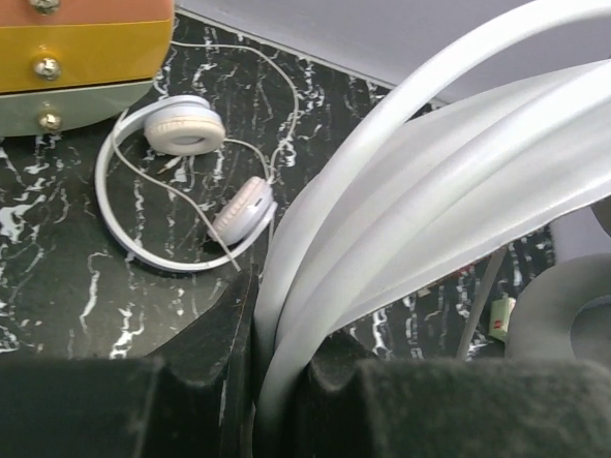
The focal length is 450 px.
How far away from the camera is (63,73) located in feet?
1.273

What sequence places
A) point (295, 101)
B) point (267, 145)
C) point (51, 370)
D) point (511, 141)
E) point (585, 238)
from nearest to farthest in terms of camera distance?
point (51, 370)
point (511, 141)
point (267, 145)
point (295, 101)
point (585, 238)

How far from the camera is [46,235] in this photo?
17.51 inches

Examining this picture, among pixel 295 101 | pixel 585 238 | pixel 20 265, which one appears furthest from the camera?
pixel 585 238

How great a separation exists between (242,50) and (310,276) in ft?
2.067

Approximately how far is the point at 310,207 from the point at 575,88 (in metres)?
0.050

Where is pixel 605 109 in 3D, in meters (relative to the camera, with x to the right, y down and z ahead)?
(0.055, -0.022, 0.086)

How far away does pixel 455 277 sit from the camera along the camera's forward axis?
693mm

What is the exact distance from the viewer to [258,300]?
9.6 centimetres

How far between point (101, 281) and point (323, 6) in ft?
1.613

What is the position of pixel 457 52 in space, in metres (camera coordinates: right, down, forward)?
(0.027, -0.032, 0.083)

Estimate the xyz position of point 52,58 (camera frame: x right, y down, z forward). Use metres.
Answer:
(-0.216, -0.145, 0.365)

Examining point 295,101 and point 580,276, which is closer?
point 580,276

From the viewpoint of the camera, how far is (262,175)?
595 millimetres

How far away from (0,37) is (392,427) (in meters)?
0.410

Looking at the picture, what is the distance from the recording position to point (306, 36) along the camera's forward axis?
0.697 m

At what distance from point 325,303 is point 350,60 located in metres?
0.722

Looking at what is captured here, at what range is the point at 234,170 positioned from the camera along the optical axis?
1.891 feet

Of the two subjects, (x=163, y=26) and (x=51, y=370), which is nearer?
(x=51, y=370)

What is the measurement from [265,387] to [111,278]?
0.426 m

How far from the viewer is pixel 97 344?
434mm

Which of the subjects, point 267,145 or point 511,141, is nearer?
point 511,141

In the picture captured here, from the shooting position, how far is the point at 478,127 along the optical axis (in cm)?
8.7
